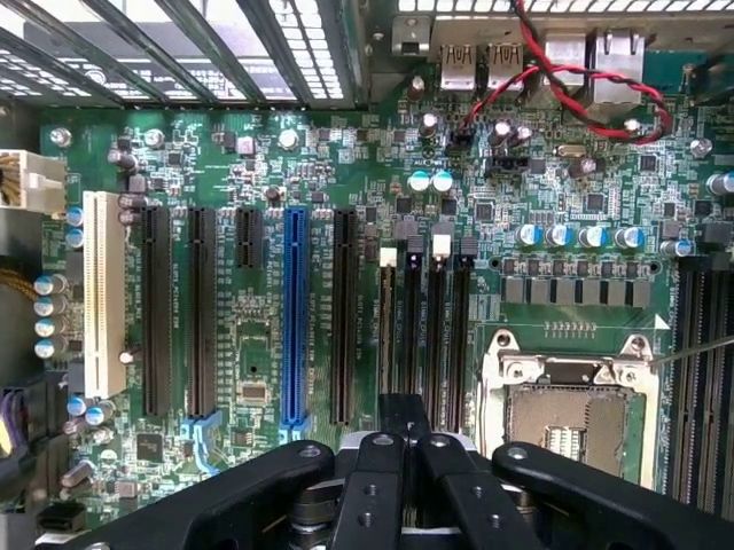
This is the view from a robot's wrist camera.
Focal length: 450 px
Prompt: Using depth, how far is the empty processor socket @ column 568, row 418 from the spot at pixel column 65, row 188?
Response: About 238 millimeters.

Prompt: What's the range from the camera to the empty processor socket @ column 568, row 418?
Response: About 190 millimeters.

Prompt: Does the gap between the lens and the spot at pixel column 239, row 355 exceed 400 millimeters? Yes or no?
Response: No.

